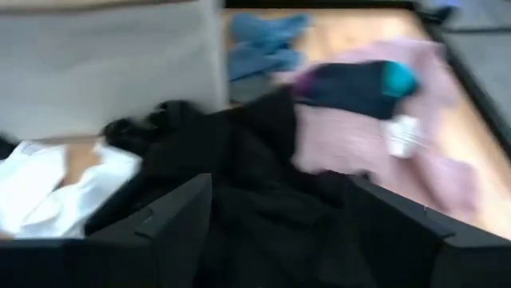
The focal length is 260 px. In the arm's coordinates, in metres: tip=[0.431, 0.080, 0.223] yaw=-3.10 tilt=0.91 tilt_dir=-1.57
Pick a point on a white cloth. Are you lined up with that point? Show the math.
White cloth: at (45, 212)
Where the gripper would land if lowered straight down: (256, 246)
Gap right in the picture ≈ -0.226 m
Gap up in the picture ≈ 0.042 m
Picture right, in the arm's axes = (cos(yaw), sin(yaw)) = (cos(-3.10), sin(-3.10)) = (-0.999, -0.042)
Picture up, in the arm's axes = (-sin(yaw), cos(yaw)) = (0.042, -0.999)
Move = gap right * picture right + gap up * picture up = -0.226 * (-0.999, -0.042) + 0.042 * (0.042, -0.999) = (0.228, -0.032) m
Target = tip + move = (0.431, 0.080) + (0.228, -0.032) = (0.659, 0.048) m
Distance to move = sqrt(0.228^2 + (-0.032)^2) = 0.230 m
Lined up (within 0.02 m)? 0.230 >= 0.02, so no
